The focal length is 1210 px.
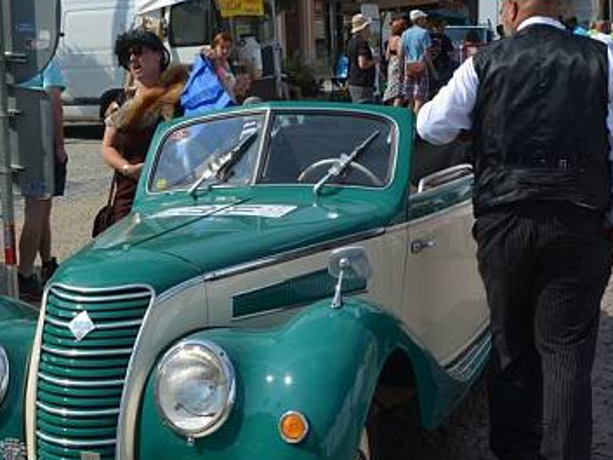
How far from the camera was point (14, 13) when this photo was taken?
579 cm

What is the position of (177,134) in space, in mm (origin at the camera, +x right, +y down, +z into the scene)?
(-575, -428, 5390)

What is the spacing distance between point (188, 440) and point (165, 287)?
511 mm

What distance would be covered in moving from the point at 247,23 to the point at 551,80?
18512 mm

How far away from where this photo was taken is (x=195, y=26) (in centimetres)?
2135

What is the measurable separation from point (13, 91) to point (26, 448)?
8.42 feet

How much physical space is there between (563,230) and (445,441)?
4.55 ft

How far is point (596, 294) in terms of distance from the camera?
4.52 metres

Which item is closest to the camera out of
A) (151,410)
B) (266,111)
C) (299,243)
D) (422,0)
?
(151,410)

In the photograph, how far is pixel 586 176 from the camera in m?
4.40

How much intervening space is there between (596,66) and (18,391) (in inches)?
90.5

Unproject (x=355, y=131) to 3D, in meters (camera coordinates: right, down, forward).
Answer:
(0.20, -0.41, 5.11)

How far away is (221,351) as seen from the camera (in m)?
3.59

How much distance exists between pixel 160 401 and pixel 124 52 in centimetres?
404

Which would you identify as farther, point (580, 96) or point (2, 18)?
point (2, 18)

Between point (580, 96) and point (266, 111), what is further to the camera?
point (266, 111)

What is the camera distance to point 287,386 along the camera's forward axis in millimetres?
3541

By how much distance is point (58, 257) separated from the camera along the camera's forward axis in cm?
939

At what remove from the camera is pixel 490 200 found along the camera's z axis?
4538 mm

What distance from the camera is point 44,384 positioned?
148 inches

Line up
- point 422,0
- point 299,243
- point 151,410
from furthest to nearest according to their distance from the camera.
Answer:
1. point 422,0
2. point 299,243
3. point 151,410

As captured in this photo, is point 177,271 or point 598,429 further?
point 598,429

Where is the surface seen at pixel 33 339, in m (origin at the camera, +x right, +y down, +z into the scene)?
(-0.90, 0.36, 3.94)
